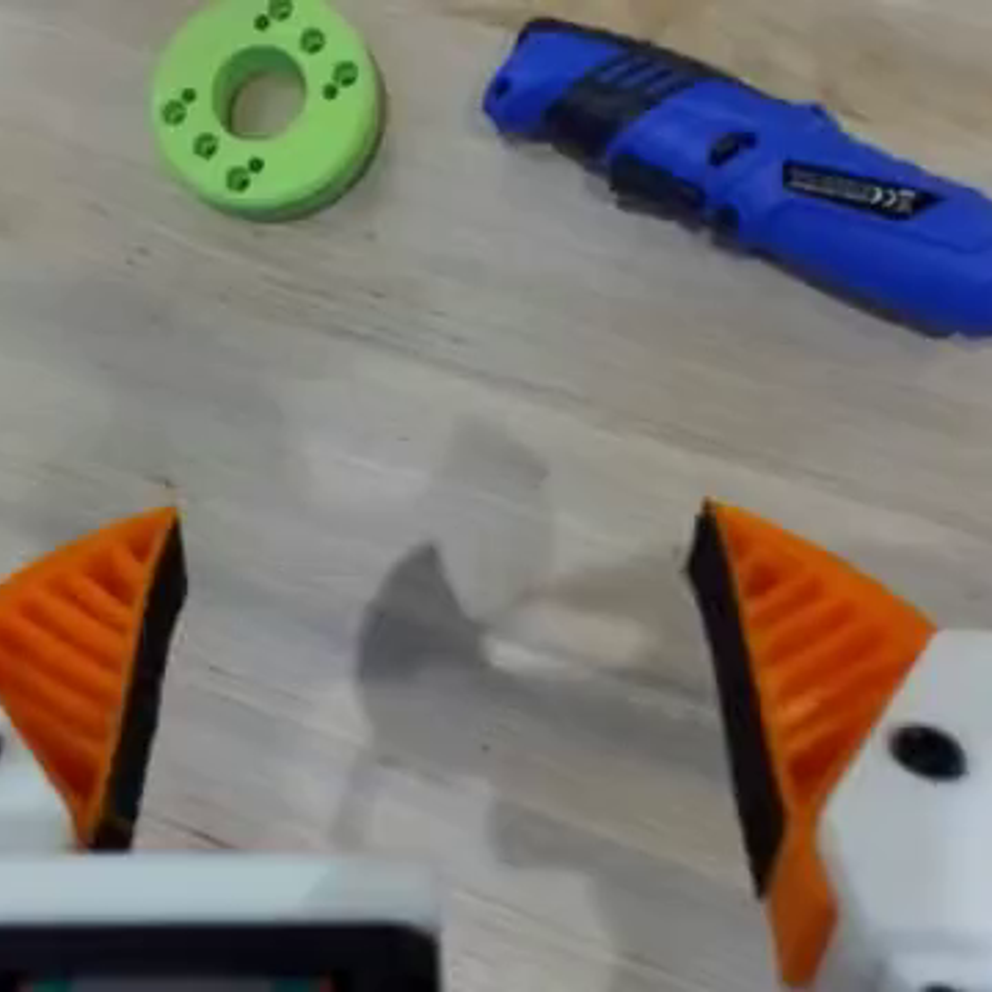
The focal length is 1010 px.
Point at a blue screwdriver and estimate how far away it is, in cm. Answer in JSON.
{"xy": [723, 155], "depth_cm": 34.6}
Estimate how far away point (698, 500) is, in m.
0.38
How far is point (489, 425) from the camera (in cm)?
38.9
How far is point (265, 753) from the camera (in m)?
0.39
